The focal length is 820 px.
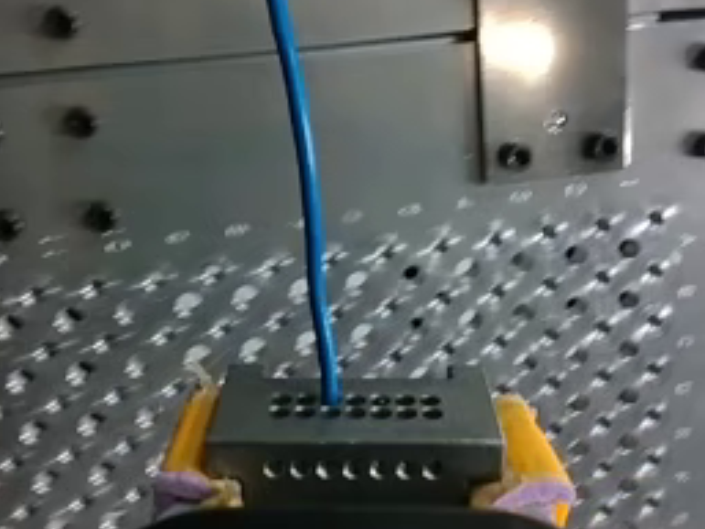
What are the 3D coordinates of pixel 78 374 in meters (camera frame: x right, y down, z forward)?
(-0.096, 0.038, 0.286)

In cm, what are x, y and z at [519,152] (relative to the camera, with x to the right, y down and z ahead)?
(5.7, -3.8, 28.2)

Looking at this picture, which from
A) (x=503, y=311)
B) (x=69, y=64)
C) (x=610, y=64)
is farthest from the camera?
(x=503, y=311)

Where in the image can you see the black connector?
[352, 439]

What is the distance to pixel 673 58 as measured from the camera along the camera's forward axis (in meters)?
0.29

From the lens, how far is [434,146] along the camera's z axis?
0.926 feet

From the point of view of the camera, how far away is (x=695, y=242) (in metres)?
0.31

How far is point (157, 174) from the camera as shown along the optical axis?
271 millimetres

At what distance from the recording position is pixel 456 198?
28.8 centimetres

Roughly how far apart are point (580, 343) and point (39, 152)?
20.2 cm

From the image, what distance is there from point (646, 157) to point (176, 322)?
0.572 feet

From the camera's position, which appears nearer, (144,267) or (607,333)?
(144,267)

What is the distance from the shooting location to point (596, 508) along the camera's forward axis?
1.092ft

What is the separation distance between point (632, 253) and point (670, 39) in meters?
0.07

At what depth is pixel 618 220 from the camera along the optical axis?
299mm

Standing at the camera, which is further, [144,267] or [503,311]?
[503,311]

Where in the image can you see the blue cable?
(308, 179)

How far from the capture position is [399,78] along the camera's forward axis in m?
0.27

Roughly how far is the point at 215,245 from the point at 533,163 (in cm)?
11.2
